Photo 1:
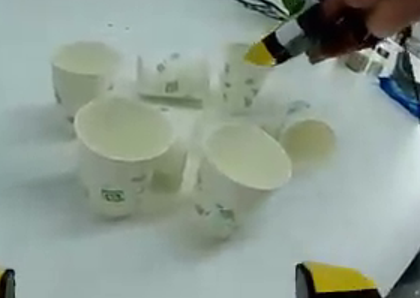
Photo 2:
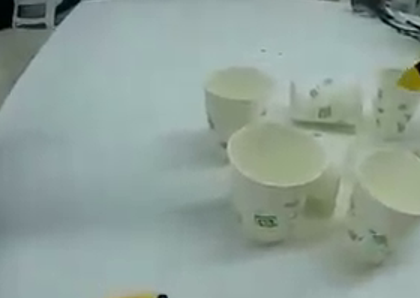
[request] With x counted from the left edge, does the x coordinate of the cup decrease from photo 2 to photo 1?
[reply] yes
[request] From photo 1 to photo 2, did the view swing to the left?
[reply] yes
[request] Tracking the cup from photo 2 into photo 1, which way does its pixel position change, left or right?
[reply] left
